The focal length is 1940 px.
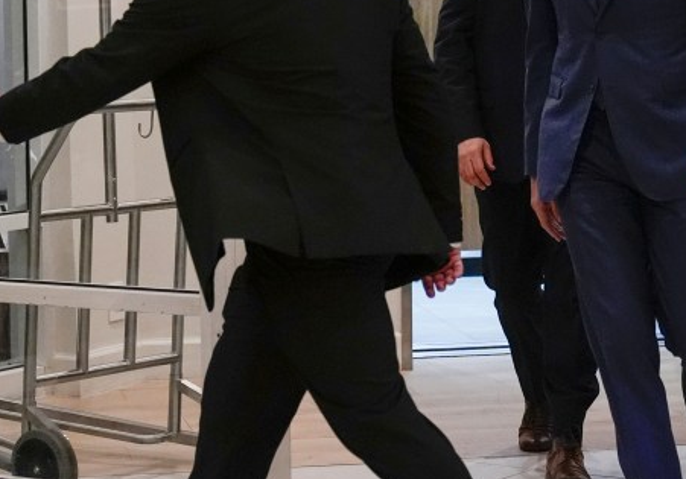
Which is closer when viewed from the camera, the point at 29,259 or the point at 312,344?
the point at 312,344

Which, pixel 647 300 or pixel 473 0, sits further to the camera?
pixel 473 0

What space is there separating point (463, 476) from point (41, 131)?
866 mm

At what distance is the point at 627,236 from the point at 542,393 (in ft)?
4.63

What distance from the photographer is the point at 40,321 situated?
436cm

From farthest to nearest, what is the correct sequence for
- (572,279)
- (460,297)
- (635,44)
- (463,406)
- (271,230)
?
(460,297), (463,406), (572,279), (635,44), (271,230)

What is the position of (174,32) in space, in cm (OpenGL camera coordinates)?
(-26, 32, -303)

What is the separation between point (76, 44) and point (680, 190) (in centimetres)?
143

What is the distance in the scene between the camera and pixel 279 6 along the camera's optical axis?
305 cm

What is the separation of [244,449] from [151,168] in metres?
1.01

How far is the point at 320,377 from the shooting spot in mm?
3100

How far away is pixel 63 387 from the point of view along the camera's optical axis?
4364mm

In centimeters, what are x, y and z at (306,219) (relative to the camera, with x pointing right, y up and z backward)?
(-6, 3, -301)

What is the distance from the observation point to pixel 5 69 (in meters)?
4.66

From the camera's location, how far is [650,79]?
3755 millimetres

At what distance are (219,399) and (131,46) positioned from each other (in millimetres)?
648

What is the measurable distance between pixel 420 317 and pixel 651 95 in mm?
4123

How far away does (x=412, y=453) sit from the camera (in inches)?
121

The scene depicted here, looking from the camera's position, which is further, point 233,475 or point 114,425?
point 114,425

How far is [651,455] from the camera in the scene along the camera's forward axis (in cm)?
375

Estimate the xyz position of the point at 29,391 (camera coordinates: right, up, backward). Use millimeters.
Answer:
(-711, -345, -4446)

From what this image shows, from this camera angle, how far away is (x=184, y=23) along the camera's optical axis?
303cm

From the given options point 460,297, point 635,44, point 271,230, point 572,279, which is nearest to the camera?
point 271,230
